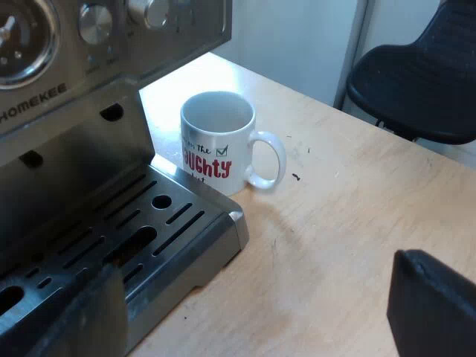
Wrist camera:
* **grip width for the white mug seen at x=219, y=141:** 0.106 meters
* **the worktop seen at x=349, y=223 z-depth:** 0.505 meters
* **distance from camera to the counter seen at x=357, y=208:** 0.522 meters
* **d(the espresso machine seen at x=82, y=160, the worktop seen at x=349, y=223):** 0.289 meters
